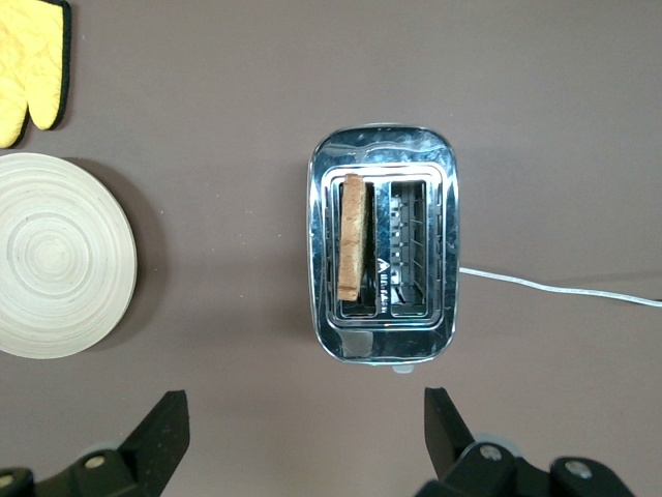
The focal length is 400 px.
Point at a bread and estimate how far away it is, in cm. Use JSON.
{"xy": [355, 192], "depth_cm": 37.6}
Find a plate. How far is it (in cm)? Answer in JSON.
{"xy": [67, 245], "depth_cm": 59.4}
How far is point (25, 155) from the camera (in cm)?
55.6
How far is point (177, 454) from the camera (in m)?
0.138
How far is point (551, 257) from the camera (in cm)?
57.8
